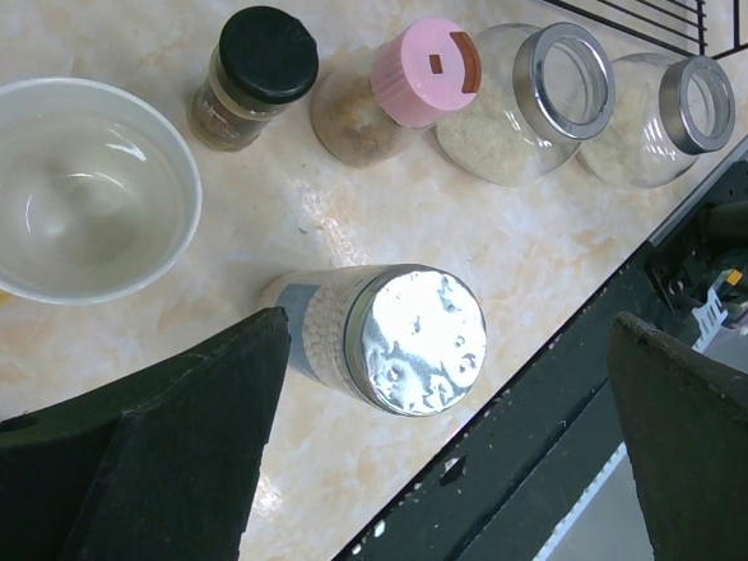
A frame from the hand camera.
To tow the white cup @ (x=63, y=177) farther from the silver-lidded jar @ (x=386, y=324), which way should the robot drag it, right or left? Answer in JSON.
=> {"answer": "left"}
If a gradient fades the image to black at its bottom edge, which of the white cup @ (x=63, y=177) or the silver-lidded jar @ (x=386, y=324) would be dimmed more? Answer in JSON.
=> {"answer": "the silver-lidded jar"}
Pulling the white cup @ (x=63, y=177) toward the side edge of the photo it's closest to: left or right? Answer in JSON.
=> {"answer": "left"}
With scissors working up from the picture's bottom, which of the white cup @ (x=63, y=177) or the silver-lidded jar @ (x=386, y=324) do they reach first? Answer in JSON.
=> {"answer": "the silver-lidded jar"}
